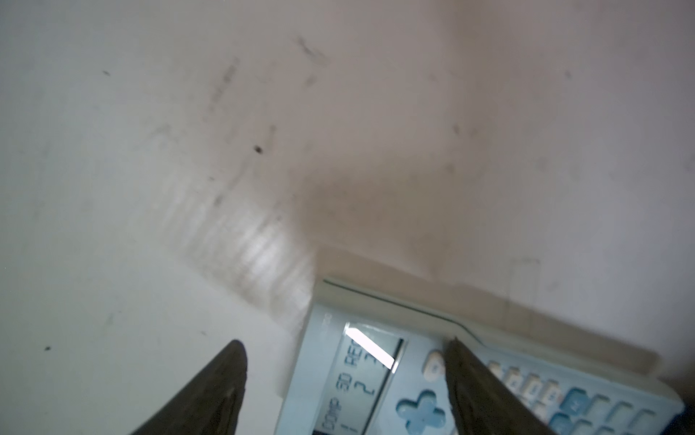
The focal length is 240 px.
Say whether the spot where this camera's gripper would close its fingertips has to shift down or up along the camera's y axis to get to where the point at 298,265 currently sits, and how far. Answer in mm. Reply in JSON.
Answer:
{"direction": "up", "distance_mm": 31}

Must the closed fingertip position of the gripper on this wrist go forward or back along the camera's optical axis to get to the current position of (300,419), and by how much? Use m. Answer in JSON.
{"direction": "forward", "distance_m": 0.020}

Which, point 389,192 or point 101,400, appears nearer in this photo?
point 389,192

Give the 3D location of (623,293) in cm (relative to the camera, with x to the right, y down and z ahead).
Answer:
(12.0, 3.1, 10.5)

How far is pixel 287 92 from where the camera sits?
90 millimetres

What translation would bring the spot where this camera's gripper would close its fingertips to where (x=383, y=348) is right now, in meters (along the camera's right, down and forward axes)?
(0.016, 0.001, 0.008)

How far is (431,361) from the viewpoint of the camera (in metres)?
0.101

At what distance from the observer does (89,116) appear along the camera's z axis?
9.2cm

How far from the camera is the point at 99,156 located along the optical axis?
0.095m

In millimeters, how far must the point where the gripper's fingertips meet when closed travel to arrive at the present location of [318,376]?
23

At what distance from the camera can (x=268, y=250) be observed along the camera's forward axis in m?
0.106

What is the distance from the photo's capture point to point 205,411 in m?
0.068

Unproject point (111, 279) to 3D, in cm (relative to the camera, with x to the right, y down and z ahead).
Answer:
(-10.5, 2.6, 10.8)

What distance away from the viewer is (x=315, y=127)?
93 mm

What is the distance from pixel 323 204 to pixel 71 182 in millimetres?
101

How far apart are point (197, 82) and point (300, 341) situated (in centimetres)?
10.6

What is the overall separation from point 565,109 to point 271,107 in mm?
108

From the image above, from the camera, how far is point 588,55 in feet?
0.275

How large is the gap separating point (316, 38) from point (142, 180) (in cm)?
8.5

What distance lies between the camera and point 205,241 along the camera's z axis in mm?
104

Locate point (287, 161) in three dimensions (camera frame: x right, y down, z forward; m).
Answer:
(-0.024, -0.020, 0.096)

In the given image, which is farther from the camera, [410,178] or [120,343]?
[120,343]

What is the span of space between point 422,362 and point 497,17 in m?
0.124

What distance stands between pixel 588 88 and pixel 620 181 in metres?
0.037
